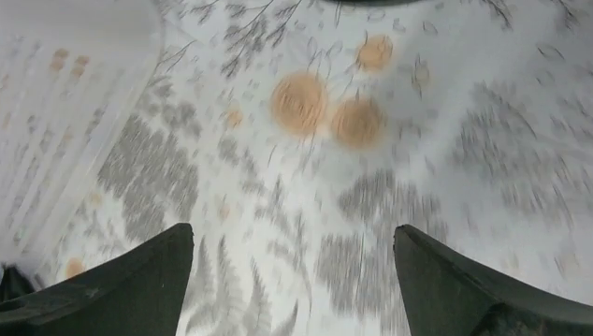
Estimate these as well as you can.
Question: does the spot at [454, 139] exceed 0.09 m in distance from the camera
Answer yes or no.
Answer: Yes

